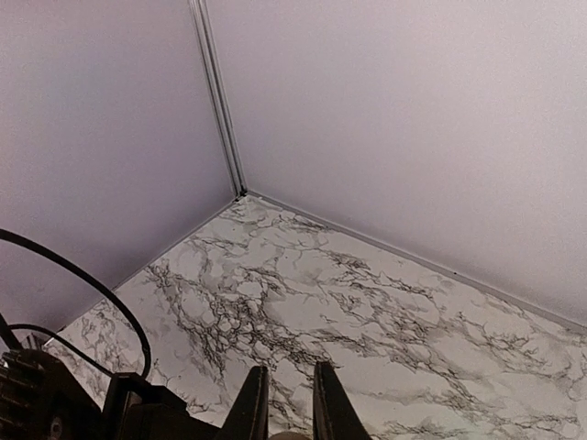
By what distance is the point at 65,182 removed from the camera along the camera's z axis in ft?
1.877

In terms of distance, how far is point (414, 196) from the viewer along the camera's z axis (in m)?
0.584

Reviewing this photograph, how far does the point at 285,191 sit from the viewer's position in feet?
2.794

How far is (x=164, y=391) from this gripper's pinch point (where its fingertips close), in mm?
96

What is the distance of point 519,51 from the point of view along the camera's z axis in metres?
0.315

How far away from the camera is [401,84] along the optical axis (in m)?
0.481

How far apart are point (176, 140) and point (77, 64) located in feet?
1.070

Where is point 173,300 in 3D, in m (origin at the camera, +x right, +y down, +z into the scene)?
(-0.237, 0.176, 0.630)

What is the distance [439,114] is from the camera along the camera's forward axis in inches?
18.21

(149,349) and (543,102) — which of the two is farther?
(149,349)

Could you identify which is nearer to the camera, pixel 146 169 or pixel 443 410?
pixel 443 410

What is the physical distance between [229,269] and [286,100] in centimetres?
39.8

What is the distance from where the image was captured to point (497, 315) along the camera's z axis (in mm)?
475

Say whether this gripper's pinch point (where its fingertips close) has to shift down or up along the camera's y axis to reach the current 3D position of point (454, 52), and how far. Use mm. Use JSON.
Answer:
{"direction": "up", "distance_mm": 301}

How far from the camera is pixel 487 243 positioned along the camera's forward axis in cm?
51.3

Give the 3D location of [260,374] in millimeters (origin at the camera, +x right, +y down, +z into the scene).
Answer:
(-7, 45, 84)

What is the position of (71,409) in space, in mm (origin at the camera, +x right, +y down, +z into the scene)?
(-64, 57, 67)

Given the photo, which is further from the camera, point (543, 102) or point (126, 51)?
point (126, 51)

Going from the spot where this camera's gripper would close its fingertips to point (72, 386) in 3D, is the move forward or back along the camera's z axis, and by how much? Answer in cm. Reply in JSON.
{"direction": "back", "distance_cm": 2.3}

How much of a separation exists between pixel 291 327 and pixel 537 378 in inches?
17.74

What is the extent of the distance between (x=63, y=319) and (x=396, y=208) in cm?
81.9

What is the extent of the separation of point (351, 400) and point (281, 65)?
0.653 m

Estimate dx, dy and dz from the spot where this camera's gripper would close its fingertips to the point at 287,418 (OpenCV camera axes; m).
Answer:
(0.002, 0.248, 0.312)

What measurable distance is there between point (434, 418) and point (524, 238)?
1.117ft

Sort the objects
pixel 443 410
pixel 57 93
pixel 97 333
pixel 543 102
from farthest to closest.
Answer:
pixel 97 333, pixel 57 93, pixel 443 410, pixel 543 102

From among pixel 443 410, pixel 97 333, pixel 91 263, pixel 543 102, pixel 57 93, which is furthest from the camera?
pixel 91 263

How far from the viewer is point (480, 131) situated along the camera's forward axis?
42.6 cm
